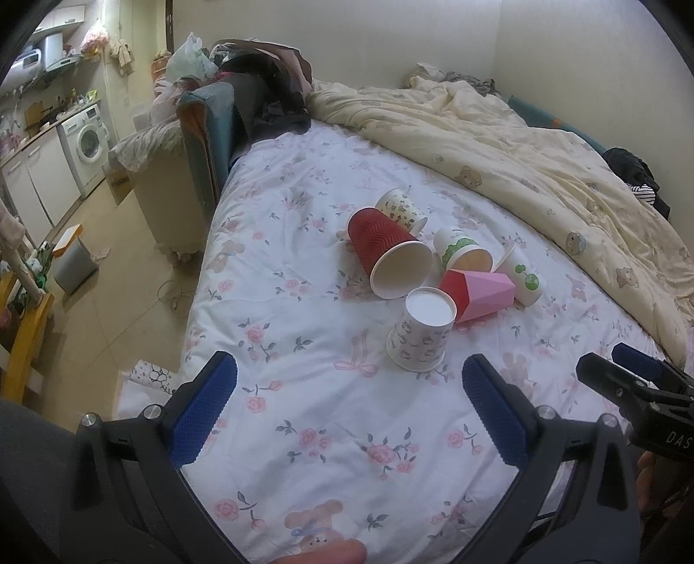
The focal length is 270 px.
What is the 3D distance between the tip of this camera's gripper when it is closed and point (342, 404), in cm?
14.2

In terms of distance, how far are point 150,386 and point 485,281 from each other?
0.732 meters

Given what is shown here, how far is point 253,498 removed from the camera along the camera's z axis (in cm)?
15.4

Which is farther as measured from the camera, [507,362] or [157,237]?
[157,237]

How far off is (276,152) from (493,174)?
1.694 feet

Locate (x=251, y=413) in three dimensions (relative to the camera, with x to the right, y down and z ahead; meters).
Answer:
(-0.092, 0.127, 0.217)

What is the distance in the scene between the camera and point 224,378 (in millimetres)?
95

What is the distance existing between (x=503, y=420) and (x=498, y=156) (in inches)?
28.29

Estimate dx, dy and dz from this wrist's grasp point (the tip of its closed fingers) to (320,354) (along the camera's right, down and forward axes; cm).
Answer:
(-3.1, 4.7, 14.9)

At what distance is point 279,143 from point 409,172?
1.148 ft

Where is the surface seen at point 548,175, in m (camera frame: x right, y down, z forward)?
(0.594, -0.307, 0.589)

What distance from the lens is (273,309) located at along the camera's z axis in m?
0.312

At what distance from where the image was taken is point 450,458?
202 mm

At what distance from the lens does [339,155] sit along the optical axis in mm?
617

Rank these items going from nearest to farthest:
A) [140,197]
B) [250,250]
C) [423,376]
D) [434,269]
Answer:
[423,376] < [250,250] < [434,269] < [140,197]

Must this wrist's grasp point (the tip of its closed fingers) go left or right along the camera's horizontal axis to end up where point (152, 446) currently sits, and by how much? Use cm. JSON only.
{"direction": "left", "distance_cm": 5.4}

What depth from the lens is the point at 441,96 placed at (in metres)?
1.035

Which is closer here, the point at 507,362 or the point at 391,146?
the point at 507,362

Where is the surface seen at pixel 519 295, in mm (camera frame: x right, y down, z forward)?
(252, 25, 336)

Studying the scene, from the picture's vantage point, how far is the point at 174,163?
59.6cm

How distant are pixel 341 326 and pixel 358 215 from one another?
16.2cm

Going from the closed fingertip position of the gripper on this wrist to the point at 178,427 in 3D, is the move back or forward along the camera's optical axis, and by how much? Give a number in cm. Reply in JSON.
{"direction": "back", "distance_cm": 7.1}

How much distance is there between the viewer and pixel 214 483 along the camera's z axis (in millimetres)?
149

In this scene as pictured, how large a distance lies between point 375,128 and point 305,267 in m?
0.556

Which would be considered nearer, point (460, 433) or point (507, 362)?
point (460, 433)

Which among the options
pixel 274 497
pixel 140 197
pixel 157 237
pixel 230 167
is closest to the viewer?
pixel 274 497

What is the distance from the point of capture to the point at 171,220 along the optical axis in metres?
0.770
